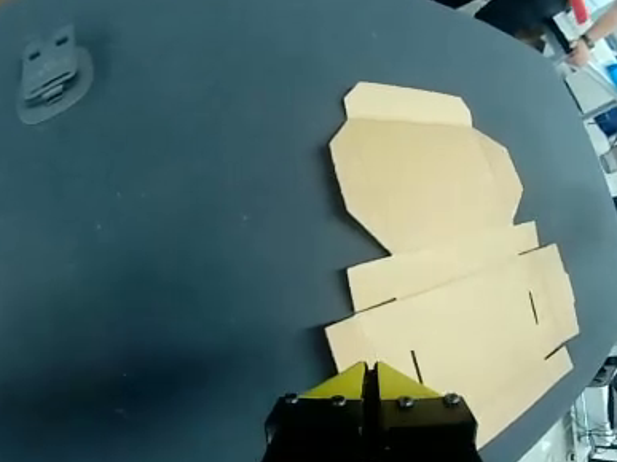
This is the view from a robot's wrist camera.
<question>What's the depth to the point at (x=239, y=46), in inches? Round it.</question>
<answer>12 inches</answer>
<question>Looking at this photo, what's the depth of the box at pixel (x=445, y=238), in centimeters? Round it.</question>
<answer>31 centimeters</answer>
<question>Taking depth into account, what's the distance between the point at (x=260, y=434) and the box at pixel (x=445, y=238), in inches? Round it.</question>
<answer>10 inches</answer>
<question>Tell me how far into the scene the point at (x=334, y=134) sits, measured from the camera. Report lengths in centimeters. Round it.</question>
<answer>30 centimeters</answer>
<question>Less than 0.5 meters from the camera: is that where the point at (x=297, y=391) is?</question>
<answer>yes</answer>
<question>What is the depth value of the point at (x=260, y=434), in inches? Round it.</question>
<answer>8 inches</answer>
